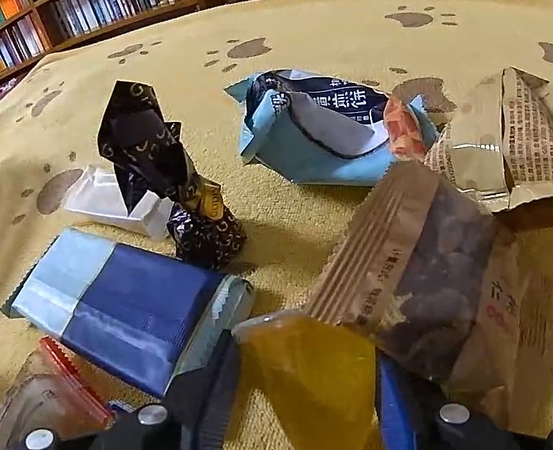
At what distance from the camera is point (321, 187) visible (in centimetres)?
18.1

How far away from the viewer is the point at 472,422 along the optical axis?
7.0cm

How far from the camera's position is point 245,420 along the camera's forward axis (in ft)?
0.387

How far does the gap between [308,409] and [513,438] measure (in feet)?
0.180

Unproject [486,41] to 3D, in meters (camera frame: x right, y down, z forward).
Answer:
(0.163, -0.147, 0.253)

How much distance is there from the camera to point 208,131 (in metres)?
0.239

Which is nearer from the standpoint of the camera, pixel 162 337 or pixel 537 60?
pixel 162 337

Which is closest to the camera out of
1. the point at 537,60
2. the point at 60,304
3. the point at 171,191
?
the point at 171,191

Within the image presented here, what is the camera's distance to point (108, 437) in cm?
6.7

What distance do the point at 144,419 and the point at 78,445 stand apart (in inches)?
0.67

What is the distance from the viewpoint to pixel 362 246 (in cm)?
9.5

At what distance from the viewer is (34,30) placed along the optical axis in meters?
1.504

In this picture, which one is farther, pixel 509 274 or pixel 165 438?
pixel 509 274

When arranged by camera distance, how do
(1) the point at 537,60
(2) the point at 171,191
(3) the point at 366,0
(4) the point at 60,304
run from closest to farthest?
(2) the point at 171,191 < (4) the point at 60,304 < (1) the point at 537,60 < (3) the point at 366,0

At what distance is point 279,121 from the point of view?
15.3 centimetres

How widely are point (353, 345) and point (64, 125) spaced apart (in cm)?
31.6

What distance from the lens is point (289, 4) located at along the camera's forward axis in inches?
14.94

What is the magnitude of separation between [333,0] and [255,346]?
0.380m

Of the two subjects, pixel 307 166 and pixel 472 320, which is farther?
pixel 307 166

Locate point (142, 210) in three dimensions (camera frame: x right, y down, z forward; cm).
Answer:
(-6.2, -0.7, 17.5)

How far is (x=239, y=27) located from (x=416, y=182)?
327 mm

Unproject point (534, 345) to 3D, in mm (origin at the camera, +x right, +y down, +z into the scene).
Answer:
(87, 40, 107)

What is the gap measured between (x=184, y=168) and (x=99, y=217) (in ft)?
0.314
